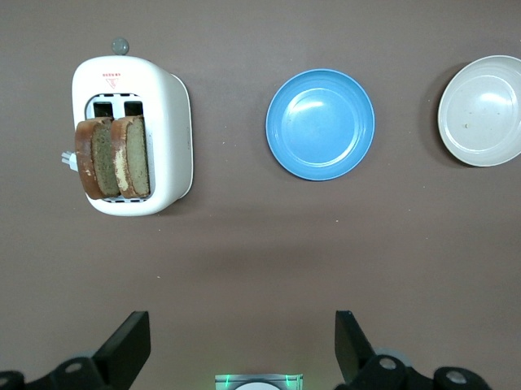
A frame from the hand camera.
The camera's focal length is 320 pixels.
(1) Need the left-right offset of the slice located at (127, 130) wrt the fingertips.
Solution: Probably 0.153 m left.
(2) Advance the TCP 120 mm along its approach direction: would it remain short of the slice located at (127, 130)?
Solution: Yes.
